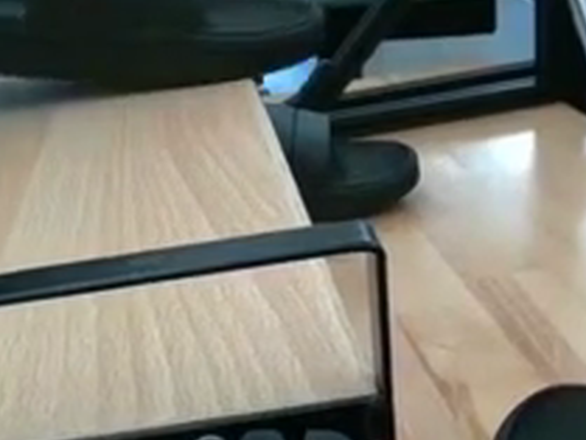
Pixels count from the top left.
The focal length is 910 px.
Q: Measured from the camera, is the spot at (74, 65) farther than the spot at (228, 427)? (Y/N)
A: Y
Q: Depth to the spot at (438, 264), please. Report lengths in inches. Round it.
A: 21 inches
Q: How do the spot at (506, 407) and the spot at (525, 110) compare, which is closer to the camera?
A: The spot at (506, 407)
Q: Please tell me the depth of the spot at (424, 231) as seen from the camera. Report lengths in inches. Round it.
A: 23 inches
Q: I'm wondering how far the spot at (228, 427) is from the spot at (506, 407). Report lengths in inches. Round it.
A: 11 inches
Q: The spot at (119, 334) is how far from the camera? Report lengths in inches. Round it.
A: 8 inches
